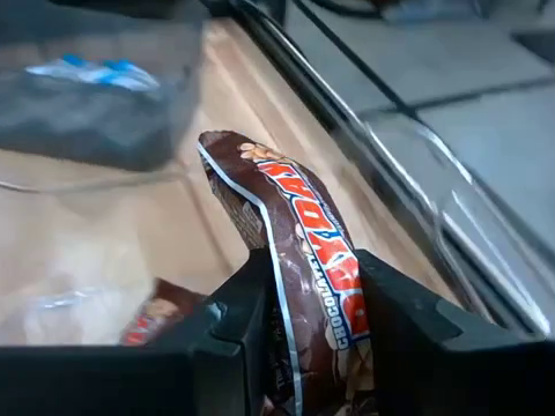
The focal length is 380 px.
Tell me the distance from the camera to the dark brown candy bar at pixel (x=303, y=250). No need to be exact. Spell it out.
Nine centimetres
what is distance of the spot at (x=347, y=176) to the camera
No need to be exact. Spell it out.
Thirty-two centimetres
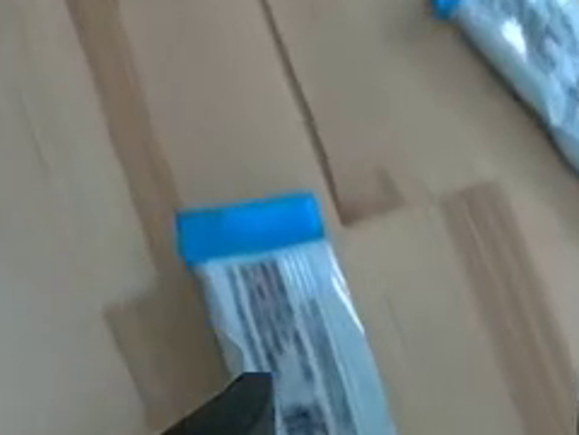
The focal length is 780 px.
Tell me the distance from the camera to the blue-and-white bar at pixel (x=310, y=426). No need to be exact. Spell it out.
Sixteen centimetres
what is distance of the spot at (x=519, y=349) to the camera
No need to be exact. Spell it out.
Nineteen centimetres
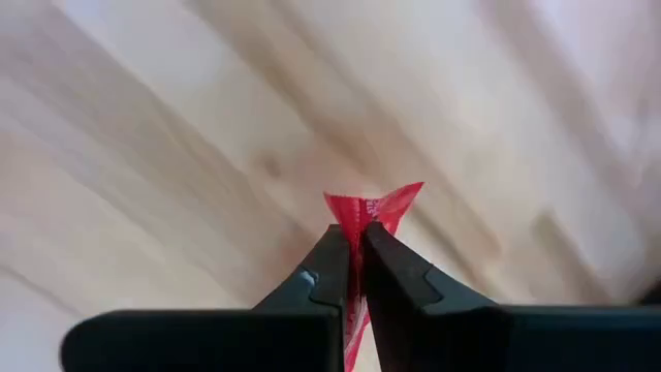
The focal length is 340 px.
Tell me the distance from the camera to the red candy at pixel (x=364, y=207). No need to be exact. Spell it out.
Ten centimetres
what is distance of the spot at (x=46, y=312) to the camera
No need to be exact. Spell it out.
Fourteen centimetres
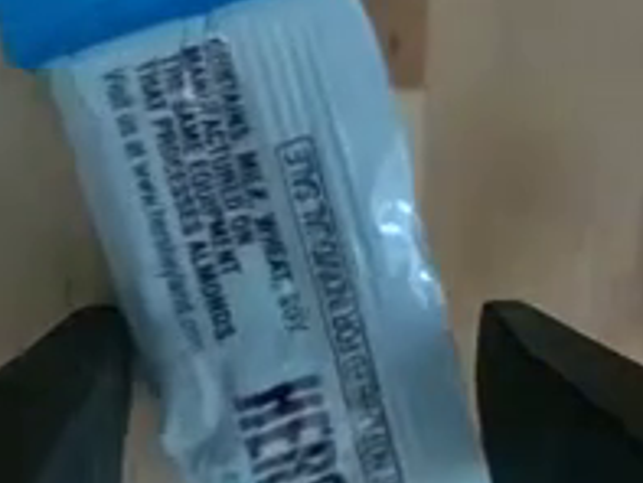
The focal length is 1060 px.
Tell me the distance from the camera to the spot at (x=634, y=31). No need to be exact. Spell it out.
Twelve centimetres
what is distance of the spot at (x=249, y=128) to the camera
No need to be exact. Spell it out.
Ten centimetres
